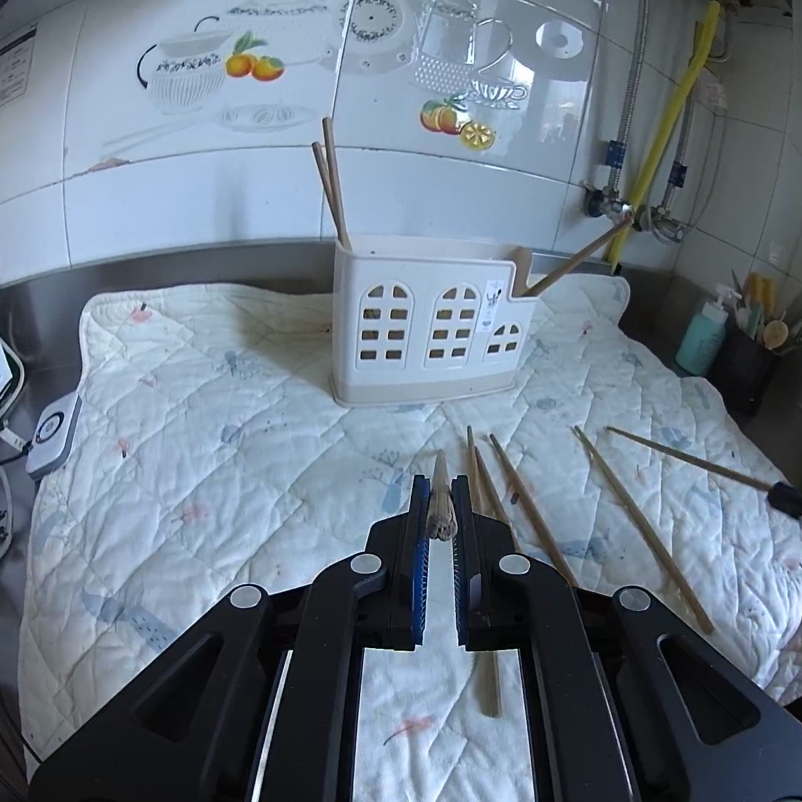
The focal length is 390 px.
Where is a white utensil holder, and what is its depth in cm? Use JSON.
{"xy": [430, 317], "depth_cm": 32.3}
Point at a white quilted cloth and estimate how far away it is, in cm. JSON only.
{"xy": [216, 469], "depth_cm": 25.6}
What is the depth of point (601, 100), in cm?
41.1
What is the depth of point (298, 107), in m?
0.311
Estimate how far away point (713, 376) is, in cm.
54.3
